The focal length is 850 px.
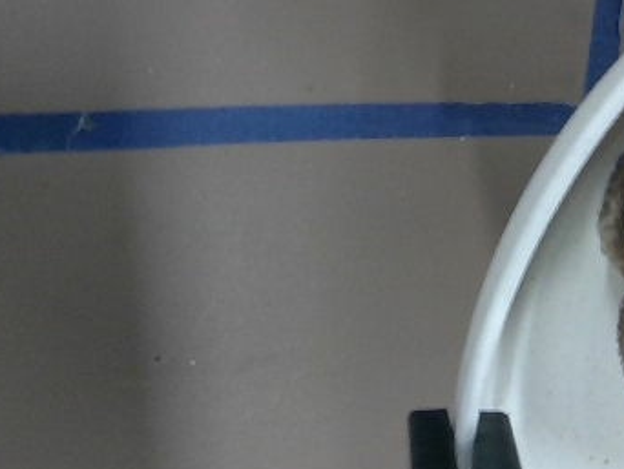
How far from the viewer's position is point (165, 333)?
0.778 ft

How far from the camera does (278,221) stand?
0.23 metres

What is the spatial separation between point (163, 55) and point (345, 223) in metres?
0.07

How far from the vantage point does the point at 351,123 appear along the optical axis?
8.74 inches

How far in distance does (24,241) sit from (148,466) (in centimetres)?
7.7

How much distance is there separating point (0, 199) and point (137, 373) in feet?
0.20

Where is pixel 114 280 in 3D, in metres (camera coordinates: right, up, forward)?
(-0.051, -0.012, 0.228)

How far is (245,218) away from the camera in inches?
8.96

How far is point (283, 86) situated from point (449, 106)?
46mm

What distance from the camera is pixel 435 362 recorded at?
0.26 m

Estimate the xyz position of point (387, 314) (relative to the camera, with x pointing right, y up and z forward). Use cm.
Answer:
(2.2, -2.3, 24.7)

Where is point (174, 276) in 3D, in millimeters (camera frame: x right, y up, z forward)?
(-36, -11, 231)

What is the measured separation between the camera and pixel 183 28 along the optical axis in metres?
0.20

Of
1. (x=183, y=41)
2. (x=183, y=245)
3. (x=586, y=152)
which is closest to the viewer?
(x=586, y=152)

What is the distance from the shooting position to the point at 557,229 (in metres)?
0.17

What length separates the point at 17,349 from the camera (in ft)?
0.76

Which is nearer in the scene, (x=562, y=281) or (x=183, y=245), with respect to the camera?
(x=562, y=281)

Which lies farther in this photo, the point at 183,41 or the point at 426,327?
the point at 426,327

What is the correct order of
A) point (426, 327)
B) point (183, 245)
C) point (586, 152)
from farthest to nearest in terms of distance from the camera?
point (426, 327) > point (183, 245) > point (586, 152)

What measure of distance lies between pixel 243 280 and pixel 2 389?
6.8cm

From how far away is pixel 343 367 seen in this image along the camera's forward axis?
25.2cm

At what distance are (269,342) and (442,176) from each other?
0.07 m

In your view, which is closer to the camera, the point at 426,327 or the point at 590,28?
the point at 590,28
